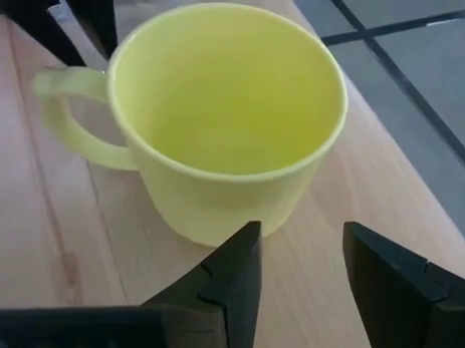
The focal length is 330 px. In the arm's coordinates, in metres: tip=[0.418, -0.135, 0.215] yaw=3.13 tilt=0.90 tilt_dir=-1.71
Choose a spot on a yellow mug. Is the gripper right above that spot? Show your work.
Yellow mug: at (222, 86)
Going straight down, the gripper lands at: (276, 285)
Offset right in the image ≈ -0.036 m
Offset up in the image ≈ 0.084 m
Image right, in the arm's axes = (cos(yaw), sin(yaw)) = (cos(3.13), sin(3.13)) = (-1.000, 0.012)
Image up, in the arm's axes = (-sin(yaw), cos(yaw)) = (-0.012, -1.000)
Move = offset right × image right + offset up × image up = -0.036 × (-1.000, 0.012) + 0.084 × (-0.012, -1.000) = (0.035, -0.084) m
New position = tip + move = (0.418, -0.135) + (0.035, -0.084) = (0.453, -0.219) m
Length of the move = √(0.035² + (-0.084)²) = 0.091 m
Lined up (within 0.02 m)? 0.091 ≥ 0.02, so no
